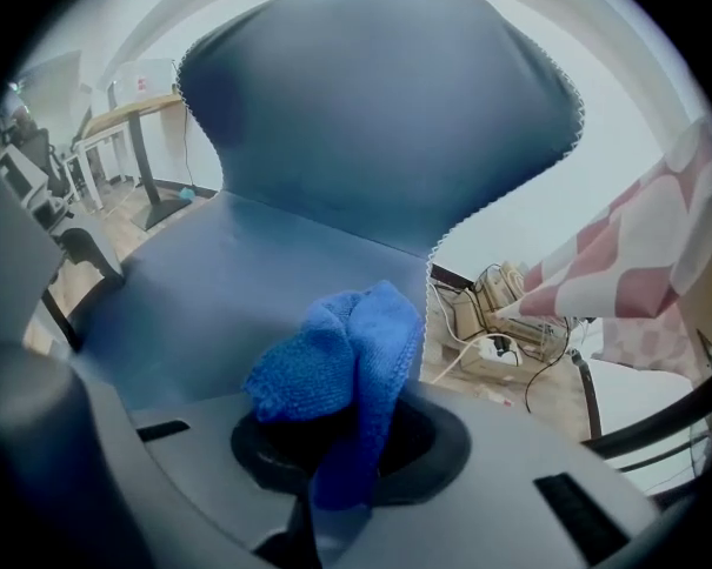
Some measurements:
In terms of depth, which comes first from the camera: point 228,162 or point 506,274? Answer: Point 228,162.
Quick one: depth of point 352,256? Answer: 0.205 metres.
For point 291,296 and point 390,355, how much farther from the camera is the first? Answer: 0.063 metres.
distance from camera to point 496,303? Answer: 0.604 metres.
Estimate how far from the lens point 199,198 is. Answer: 0.943 metres.
